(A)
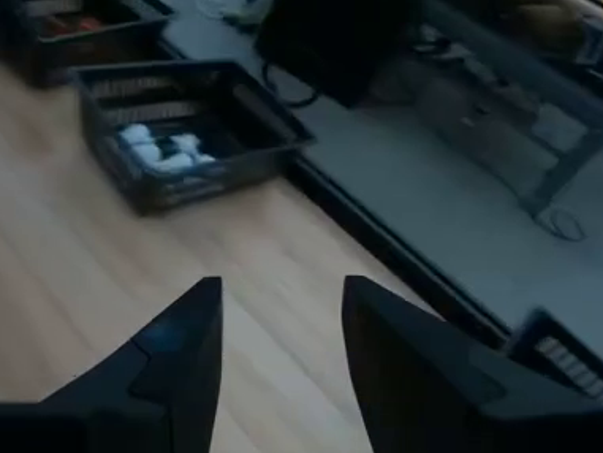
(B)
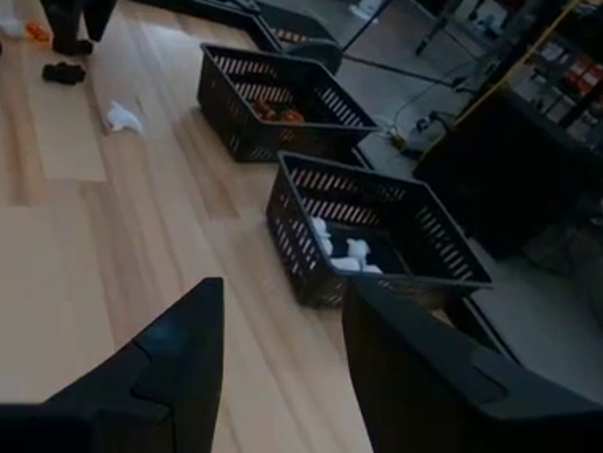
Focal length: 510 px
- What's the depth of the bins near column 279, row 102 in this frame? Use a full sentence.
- The distance between the lens and the bins near column 279, row 102 is 0.54 meters.
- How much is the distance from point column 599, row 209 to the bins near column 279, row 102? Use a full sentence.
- The distance separating point column 599, row 209 and the bins near column 279, row 102 is roughly 2.55 meters.
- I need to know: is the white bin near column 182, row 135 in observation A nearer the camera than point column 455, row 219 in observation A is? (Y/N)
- Y
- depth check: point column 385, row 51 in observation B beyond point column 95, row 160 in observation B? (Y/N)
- Y
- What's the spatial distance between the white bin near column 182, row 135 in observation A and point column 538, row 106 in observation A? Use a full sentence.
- The real-world distance between the white bin near column 182, row 135 in observation A and point column 538, row 106 in observation A is approximately 2.79 meters.
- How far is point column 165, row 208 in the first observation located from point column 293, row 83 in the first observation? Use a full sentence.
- The vector from point column 165, row 208 in the first observation to point column 293, row 83 in the first observation has a length of 2.23 meters.
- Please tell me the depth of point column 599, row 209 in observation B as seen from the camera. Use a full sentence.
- The distance between the lens and point column 599, row 209 in observation B is 2.65 meters.
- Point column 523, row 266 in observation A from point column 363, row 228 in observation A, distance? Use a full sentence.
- A straight line from point column 523, row 266 in observation A to point column 363, row 228 in observation A would be 1.97 meters long.
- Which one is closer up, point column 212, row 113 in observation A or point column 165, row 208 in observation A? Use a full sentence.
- Between point column 212, row 113 in observation A and point column 165, row 208 in observation A, the one that comes first in depth is point column 165, row 208 in observation A.
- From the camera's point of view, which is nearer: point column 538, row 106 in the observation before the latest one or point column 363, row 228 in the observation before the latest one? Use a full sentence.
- Of point column 538, row 106 in the observation before the latest one and point column 363, row 228 in the observation before the latest one, the shallower in depth is point column 363, row 228 in the observation before the latest one.
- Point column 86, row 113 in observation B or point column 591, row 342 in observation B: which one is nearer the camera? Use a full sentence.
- Comparing point column 86, row 113 in observation B and point column 591, row 342 in observation B, the smaller distance from the camera belongs to point column 86, row 113 in observation B.
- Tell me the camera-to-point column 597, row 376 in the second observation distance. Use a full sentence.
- The camera sees point column 597, row 376 in the second observation at a depth of 2.20 meters.
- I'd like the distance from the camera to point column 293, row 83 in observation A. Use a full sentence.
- Seen from the camera, point column 293, row 83 in observation A lies at a depth of 2.47 meters.
